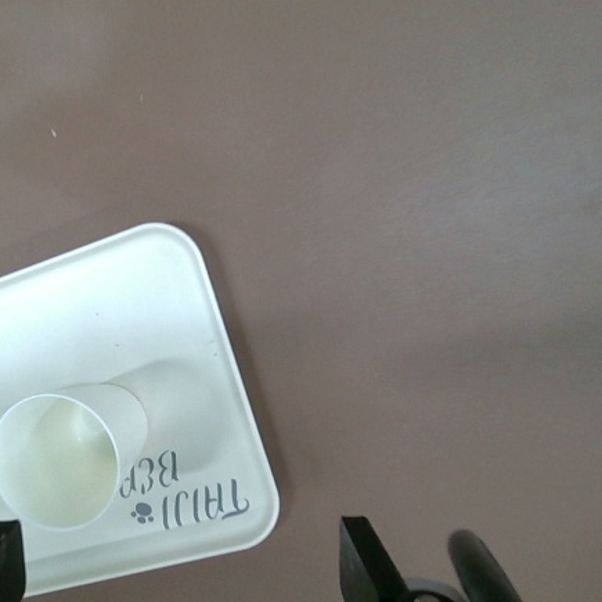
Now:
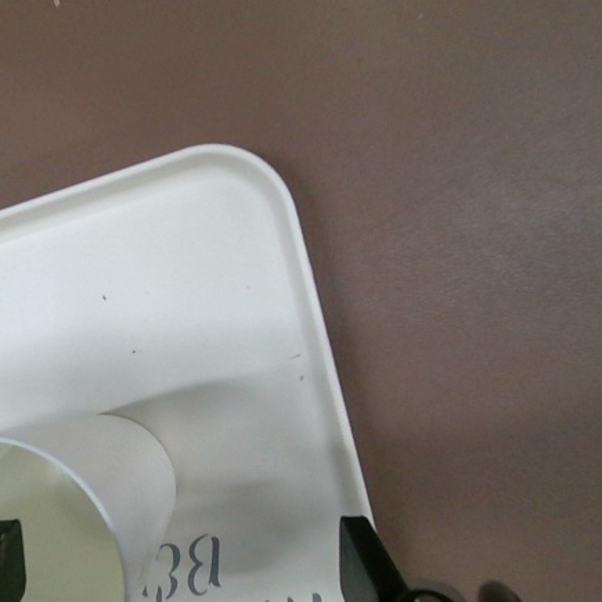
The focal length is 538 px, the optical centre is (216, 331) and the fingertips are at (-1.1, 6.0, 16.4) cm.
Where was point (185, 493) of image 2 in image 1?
[153, 426]
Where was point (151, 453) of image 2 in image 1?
[131, 404]
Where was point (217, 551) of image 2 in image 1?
[175, 459]
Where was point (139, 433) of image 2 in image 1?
[123, 393]
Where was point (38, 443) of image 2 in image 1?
[64, 405]
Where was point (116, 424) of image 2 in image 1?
[109, 389]
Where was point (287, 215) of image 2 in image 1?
[198, 262]
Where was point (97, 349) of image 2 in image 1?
[94, 345]
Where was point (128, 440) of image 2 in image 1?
[116, 398]
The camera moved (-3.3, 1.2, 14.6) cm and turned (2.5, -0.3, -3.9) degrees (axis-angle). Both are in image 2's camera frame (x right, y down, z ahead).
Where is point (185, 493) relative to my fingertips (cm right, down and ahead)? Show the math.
Match in image 1: (153, 426)
Lens distortion: small
Without the rotation = (153, 426) rotated by (-2.5, 0.3, 3.9) degrees = (148, 446)
Shift in y = 446 - 493 = -47 px
Pixels from centre = 446 - 331 = 115 px
Depth = (focal length × move down - pixels from centre × move ahead) / shift = (538 × 1.2 - 115 × 14.6) / (-47) = (645.6 - 1679) / (-47) = -1033.4 / (-47) = 22.0 cm
Right of the camera = (x - centre x) × depth / focal length = (185 - 216) × 22.0 / 538 = -1.3 cm
Down from the camera = (y - centre y) × depth / focal length = (493 - 331) × 22.0 / 538 = 6.6 cm
Offset = (right, down, depth) - fingertips = (-1.3, 6.6, 22.0) - (-1.1, 6.0, 16.4) = (-0.2, 0.6, 5.6) cm
Between the fingers? no
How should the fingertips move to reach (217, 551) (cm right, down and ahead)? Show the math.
Match in image 1: (175, 459)
Lens distortion: small
Without the rotation = (175, 459) rotated by (-2.5, 0.3, 3.9) degrees = (168, 481)
Shift in y = 481 - 551 = -70 px
Pixels from centre = 481 - 331 = 150 px
Depth = (focal length × move down - pixels from centre × move ahead) / shift = (538 × 1.2 - 150 × 14.6) / (-70) = (645.6 - 2190) / (-70) = -1544.4 / (-70) = 22.1 cm
Right of the camera = (x - centre x) × depth / focal length = (217 - 216) × 22.1 / 538 = 0.0 cm
Down from the camera = (y - centre y) × depth / focal length = (551 - 331) × 22.1 / 538 = 9.0 cm
Offset = (right, down, depth) - fingertips = (0.0, 9.0, 22.1) - (-1.1, 6.0, 16.4) = (1.1, 3.0, 5.7) cm
Between the fingers? no
